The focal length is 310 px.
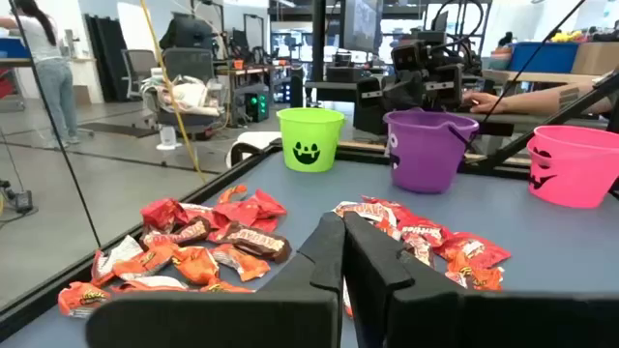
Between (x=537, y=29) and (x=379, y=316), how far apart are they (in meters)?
4.992

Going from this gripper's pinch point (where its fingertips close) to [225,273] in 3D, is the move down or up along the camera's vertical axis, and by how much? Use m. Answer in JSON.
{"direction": "down", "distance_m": 0.091}

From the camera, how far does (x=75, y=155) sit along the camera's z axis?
134.11 inches

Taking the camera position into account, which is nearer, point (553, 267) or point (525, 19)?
point (553, 267)

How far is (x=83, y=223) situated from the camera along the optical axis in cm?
209.4

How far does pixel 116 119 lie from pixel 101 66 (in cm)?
120.8

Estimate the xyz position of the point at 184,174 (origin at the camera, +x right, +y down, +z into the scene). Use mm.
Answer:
(-1208, -26, 2965)

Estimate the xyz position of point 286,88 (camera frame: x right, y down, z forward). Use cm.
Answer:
(-45.8, -163.1, 575.9)

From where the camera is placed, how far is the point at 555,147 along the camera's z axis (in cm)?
52.4

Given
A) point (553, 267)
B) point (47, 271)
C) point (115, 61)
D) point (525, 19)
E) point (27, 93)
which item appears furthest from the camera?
point (115, 61)

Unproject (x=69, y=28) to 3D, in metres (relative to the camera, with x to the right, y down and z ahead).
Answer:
(-3.545, -2.175, 4.532)

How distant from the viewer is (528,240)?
442mm

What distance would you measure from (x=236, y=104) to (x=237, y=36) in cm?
132.2

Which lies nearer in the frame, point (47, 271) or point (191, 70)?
point (47, 271)

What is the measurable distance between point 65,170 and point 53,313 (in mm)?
3422

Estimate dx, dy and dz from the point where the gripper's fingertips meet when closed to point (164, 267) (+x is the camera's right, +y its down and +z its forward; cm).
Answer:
(-18.3, 8.7, 25.7)

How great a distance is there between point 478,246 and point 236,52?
5.278 meters

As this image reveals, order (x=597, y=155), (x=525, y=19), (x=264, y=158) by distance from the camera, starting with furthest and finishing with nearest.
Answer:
1. (x=525, y=19)
2. (x=264, y=158)
3. (x=597, y=155)

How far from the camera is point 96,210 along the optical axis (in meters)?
2.269

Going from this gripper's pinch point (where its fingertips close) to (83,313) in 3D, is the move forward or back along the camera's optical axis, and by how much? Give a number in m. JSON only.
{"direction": "forward", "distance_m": 0.181}

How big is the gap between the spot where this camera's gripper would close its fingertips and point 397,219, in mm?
395

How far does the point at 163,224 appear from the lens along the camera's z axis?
0.407 m

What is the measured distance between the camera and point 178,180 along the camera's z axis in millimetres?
2833

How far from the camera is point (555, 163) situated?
53.1cm

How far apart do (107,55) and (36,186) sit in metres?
3.324

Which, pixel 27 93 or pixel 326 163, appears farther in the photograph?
pixel 27 93

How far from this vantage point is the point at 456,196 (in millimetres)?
575
